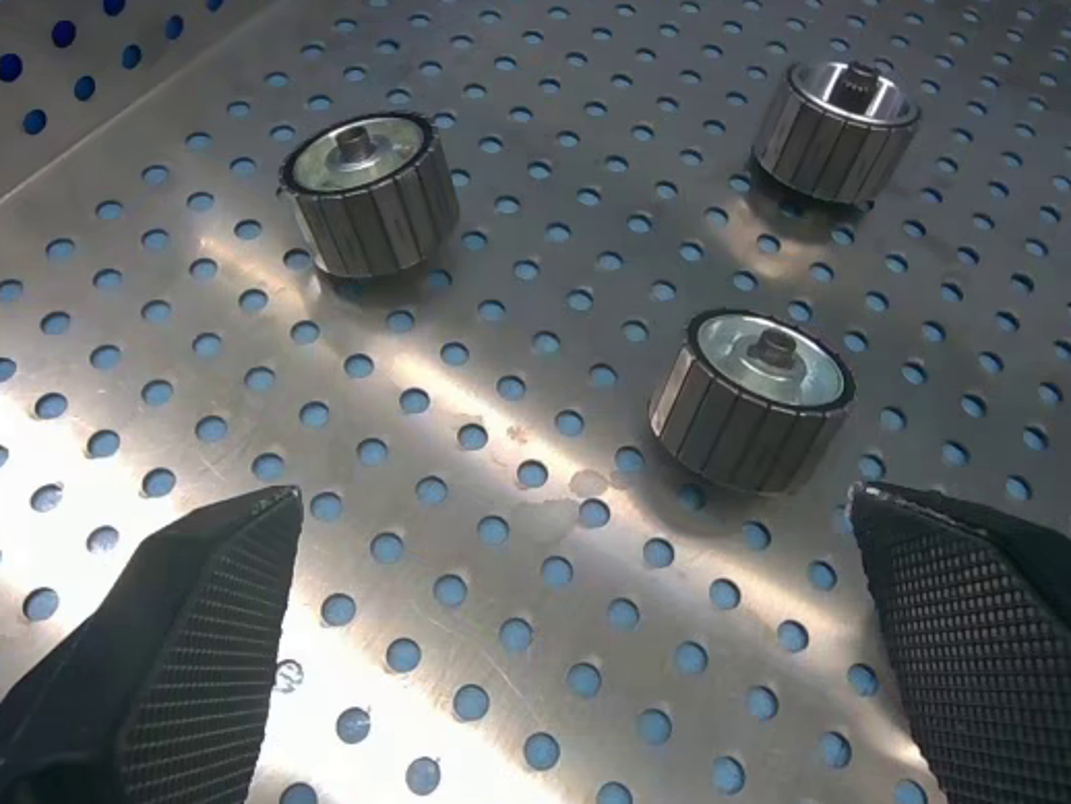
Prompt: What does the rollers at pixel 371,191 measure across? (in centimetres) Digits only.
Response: 3.6

